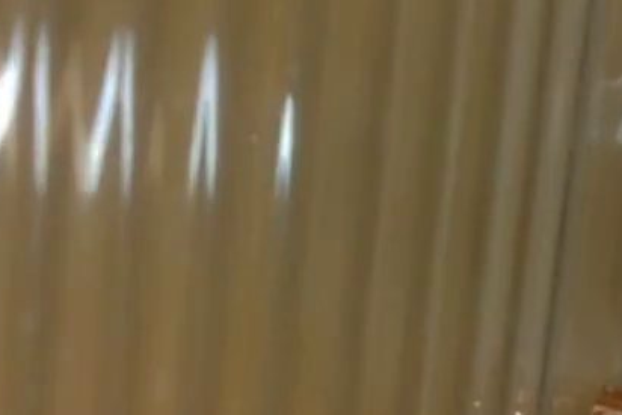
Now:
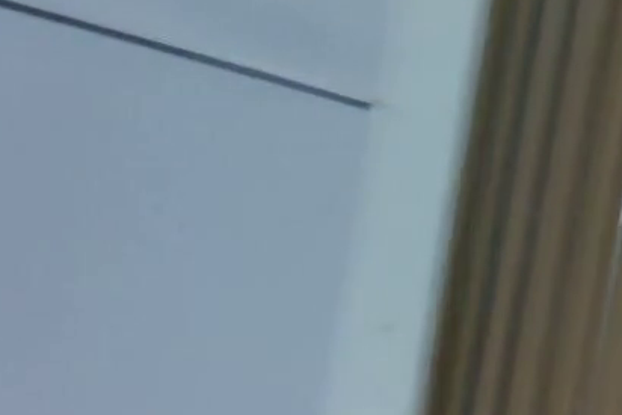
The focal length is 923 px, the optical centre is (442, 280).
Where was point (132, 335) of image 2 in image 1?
out of view
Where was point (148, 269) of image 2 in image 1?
out of view
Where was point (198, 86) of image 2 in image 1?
out of view
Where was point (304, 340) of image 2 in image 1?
out of view
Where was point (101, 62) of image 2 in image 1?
out of view
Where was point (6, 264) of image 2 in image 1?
out of view
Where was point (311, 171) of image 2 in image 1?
out of view
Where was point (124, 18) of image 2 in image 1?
out of view
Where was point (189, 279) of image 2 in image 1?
out of view
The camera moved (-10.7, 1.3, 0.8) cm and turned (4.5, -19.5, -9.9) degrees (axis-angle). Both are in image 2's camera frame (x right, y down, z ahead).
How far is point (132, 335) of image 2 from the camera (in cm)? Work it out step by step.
In image 1: out of view, so can't triangulate
Estimated depth ≈ 40.8 cm
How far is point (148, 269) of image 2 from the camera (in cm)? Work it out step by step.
In image 1: out of view, so can't triangulate
Estimated depth ≈ 40.0 cm
